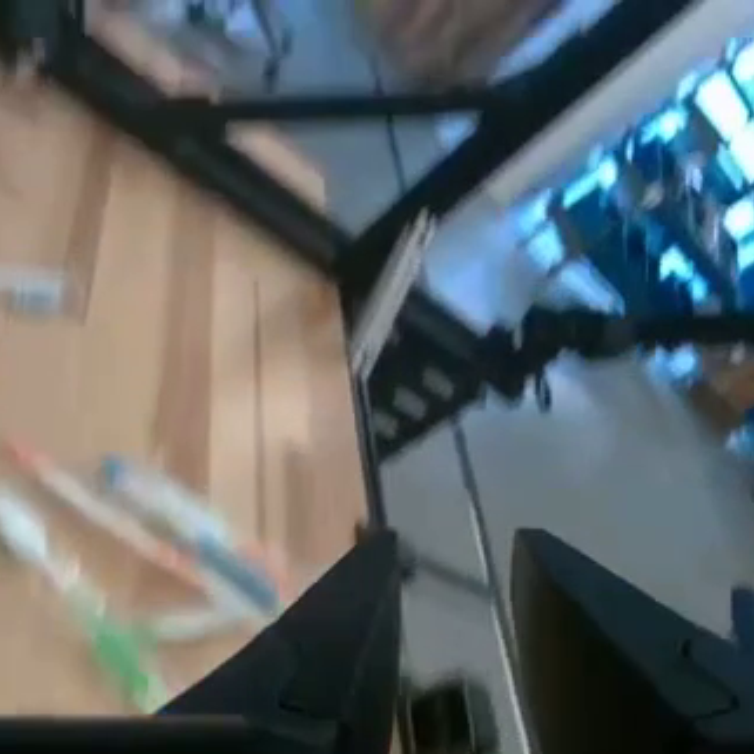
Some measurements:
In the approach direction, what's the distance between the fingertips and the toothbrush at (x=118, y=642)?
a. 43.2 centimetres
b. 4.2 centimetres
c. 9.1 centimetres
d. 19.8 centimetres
d
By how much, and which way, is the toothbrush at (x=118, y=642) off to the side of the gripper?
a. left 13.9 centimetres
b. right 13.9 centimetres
a
